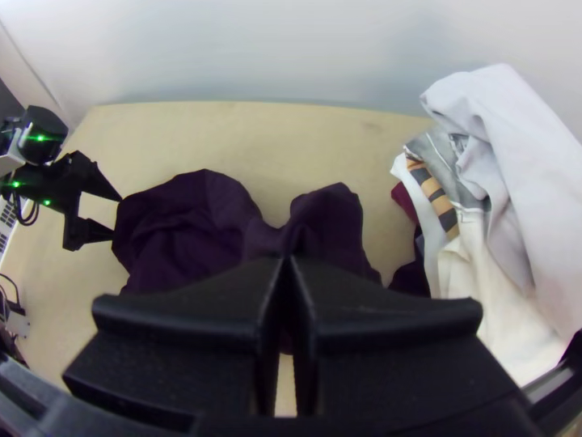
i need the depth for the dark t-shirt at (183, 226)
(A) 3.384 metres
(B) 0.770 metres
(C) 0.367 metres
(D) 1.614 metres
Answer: (C) 0.367 metres
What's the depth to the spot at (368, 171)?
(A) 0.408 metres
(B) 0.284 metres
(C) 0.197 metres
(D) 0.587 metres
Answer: (A) 0.408 metres
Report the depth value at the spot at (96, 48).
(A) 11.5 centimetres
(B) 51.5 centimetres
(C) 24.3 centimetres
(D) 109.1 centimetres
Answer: (B) 51.5 centimetres
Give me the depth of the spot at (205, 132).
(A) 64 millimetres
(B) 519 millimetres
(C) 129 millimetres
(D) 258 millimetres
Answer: (B) 519 millimetres
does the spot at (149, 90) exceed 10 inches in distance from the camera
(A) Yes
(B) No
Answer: (A) Yes
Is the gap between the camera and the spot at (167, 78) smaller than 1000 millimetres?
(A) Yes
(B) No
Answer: (A) Yes
